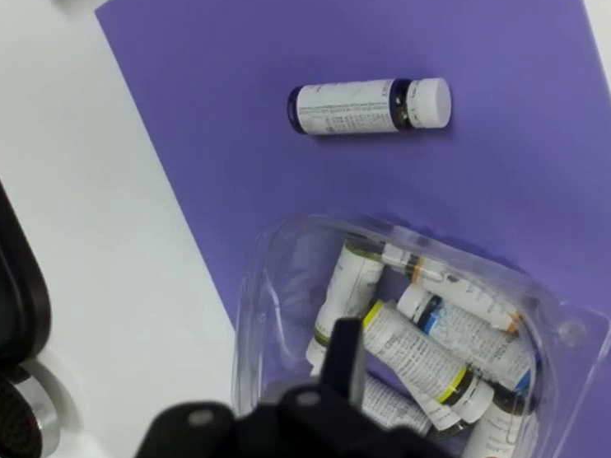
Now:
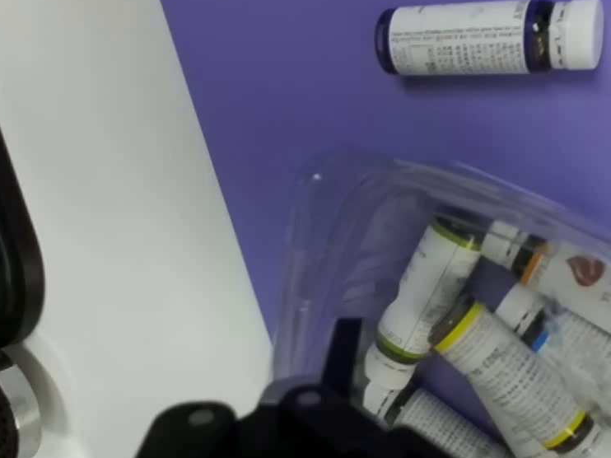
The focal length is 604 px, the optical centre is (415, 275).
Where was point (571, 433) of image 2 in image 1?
[454, 390]
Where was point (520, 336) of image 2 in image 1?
[415, 323]
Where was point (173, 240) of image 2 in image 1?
[153, 265]
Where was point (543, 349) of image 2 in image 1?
[432, 331]
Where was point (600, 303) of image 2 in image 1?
[467, 294]
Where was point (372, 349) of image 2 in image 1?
[313, 341]
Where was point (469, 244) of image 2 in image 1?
[375, 257]
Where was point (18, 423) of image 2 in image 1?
[40, 424]
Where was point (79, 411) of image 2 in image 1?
[89, 410]
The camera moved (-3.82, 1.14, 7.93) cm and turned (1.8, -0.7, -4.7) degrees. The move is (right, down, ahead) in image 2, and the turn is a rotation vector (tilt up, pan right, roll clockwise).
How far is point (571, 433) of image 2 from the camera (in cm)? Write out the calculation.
Match in image 1: (454, 390)
Lens distortion: small
With the camera's turn undone = (454, 390) rotated by (-1.8, 0.7, 4.7) degrees = (451, 413)
Parallax in x = 451 - 571 = -120 px
Pixels from centre = 451 - 415 = 36 px
Depth = (focal length · move right - pixels from centre · move ahead) / parallax = (604 · (-3.82) - 36 · 7.93) / (-120) = (-2307.28 - 285.48) / (-120) = -2592.76 / (-120) = 21.6 cm
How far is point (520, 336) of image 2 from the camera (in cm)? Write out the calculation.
Match in image 1: (415, 323)
Lens distortion: small
With the camera's turn undone = (415, 323) rotated by (-1.8, 0.7, 4.7) degrees = (418, 342)
Parallax in x = 418 - 520 = -102 px
Pixels from centre = 418 - 415 = 3 px
Depth = (focal length · move right - pixels from centre · move ahead) / parallax = (604 · (-3.82) - 3 · 7.93) / (-102) = (-2307.28 - 23.79) / (-102) = -2331.07 / (-102) = 22.9 cm
